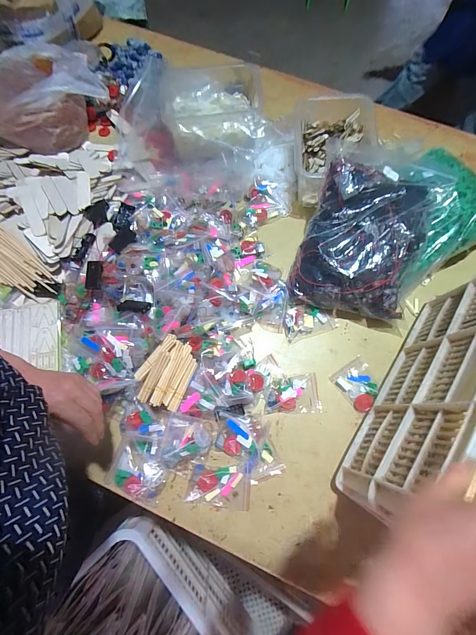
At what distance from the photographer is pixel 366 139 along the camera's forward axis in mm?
669

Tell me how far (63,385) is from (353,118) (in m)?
0.810

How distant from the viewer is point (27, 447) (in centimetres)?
25.3

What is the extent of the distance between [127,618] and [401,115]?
143.1 centimetres

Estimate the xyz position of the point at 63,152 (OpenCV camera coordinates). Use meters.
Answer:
(-0.453, -0.429, 0.759)

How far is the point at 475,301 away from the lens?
49.4 centimetres

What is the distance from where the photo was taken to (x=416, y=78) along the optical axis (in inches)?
51.75

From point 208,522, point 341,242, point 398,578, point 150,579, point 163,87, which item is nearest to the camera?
point 398,578

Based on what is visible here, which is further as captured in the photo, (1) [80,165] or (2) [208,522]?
(1) [80,165]

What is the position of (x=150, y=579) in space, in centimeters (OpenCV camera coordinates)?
(-19.5, 58.5, 65.3)

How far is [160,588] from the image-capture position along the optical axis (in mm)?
653

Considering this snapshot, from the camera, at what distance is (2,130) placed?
729 mm

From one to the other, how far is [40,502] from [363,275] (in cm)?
58.3

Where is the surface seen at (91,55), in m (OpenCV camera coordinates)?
(-0.429, -0.769, 0.859)

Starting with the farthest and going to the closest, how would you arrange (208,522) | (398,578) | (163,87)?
(163,87), (208,522), (398,578)

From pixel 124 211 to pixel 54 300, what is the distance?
0.800 ft

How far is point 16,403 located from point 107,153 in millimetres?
727

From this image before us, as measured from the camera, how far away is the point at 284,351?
0.625 meters

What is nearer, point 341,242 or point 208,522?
point 208,522

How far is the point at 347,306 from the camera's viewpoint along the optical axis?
618 mm

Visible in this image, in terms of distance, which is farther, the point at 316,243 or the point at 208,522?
the point at 316,243

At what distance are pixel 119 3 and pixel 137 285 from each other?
114.5 centimetres

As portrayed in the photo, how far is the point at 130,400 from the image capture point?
0.567 m
